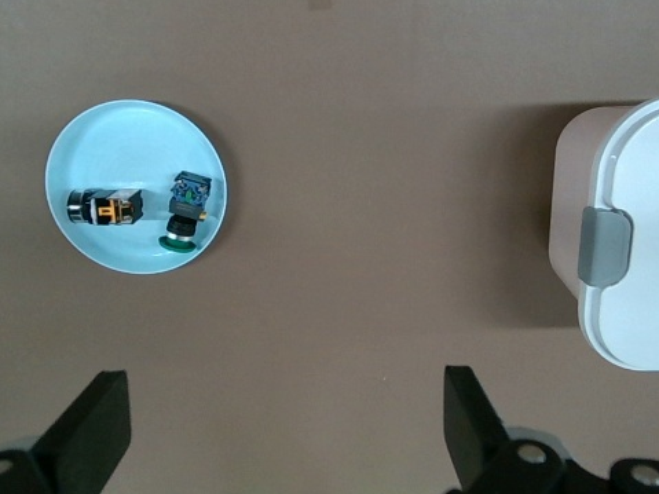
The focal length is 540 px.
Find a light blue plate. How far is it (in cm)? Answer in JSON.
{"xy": [128, 143], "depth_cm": 55.2}
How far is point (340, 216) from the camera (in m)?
0.57
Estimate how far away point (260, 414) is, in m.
0.63
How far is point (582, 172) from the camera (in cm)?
44.7
